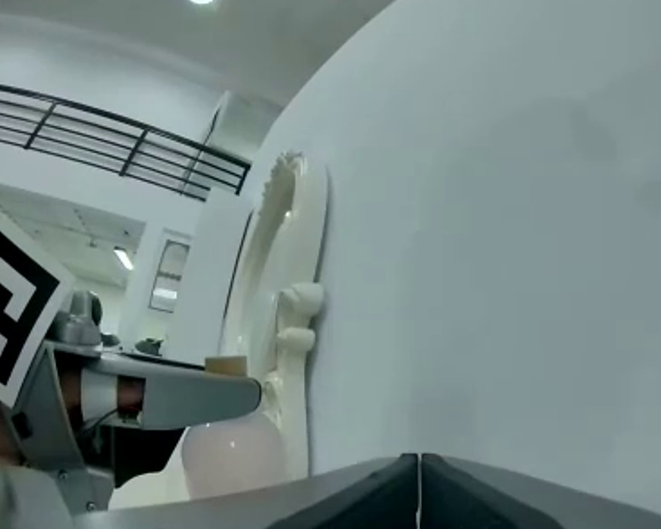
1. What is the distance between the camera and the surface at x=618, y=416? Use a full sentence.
From the viewpoint of this photo, the surface at x=618, y=416 is 0.069 meters away.
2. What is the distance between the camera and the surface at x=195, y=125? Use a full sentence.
From the viewpoint of this photo, the surface at x=195, y=125 is 4.951 meters away.
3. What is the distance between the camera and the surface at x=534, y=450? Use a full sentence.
From the viewpoint of this photo, the surface at x=534, y=450 is 0.101 meters away.
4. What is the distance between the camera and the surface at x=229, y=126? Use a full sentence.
From the viewpoint of this photo, the surface at x=229, y=126 is 5.069 meters away.
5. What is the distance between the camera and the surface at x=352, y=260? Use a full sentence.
From the viewpoint of this photo, the surface at x=352, y=260 is 0.374 meters away.
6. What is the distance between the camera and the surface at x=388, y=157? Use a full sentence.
From the viewpoint of this photo, the surface at x=388, y=157 is 0.390 meters away.
